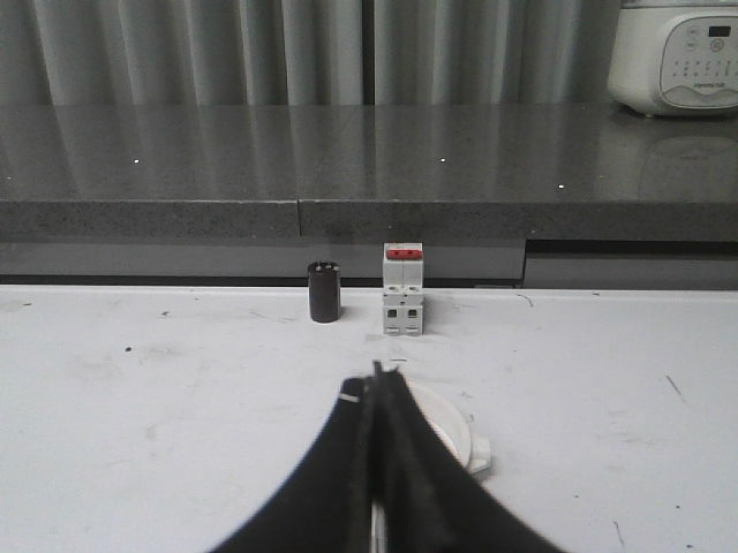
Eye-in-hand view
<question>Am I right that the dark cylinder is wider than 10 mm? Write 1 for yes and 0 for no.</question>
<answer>1</answer>
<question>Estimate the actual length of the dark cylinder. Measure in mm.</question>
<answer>56 mm</answer>
